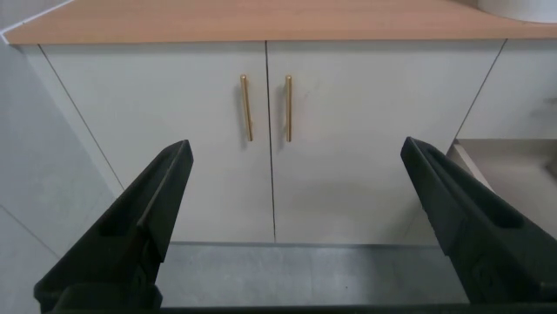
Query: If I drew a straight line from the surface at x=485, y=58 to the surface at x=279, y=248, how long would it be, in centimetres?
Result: 78.4
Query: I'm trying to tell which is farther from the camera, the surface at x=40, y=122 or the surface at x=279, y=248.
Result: surface at x=279, y=248
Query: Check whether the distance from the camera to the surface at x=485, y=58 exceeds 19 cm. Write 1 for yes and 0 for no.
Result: 1
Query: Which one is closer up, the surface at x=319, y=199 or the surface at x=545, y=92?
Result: surface at x=545, y=92
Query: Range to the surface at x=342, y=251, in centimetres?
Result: 97.9
